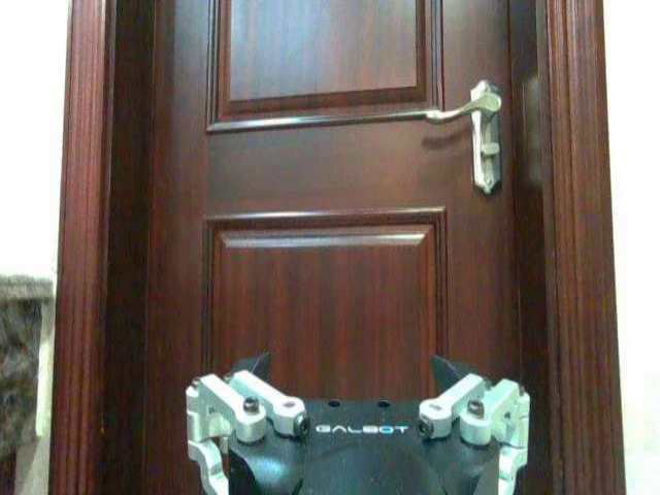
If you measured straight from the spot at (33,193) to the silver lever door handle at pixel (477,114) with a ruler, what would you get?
About 77.7 centimetres.
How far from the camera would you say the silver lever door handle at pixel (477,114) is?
58.1 centimetres, roughly.
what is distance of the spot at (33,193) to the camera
About 58.1 centimetres.
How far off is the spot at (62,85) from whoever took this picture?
Maybe 60.6 centimetres.
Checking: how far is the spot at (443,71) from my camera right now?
Estimated at 60.8 centimetres.
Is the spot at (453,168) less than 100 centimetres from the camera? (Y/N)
Y
